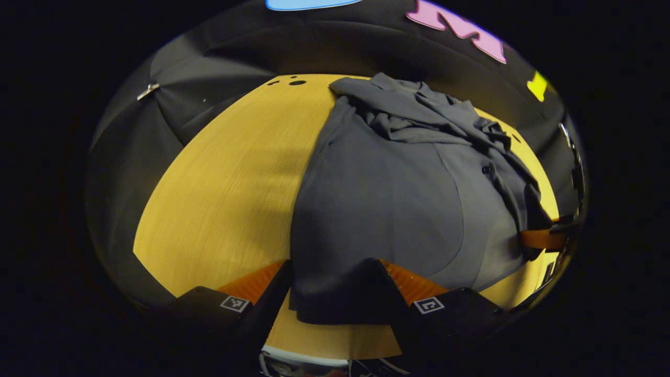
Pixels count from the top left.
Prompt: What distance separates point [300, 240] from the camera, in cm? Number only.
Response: 14.7

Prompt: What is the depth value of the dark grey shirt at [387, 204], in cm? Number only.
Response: 16.8

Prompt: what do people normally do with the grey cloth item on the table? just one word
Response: wear

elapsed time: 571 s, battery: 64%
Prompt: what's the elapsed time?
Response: 571 s

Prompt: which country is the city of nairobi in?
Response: kenya

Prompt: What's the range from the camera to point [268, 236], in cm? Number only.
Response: 15.2

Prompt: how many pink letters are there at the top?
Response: just one

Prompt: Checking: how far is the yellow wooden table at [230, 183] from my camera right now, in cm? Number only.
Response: 19.1

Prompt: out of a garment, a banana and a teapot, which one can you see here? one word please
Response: garment

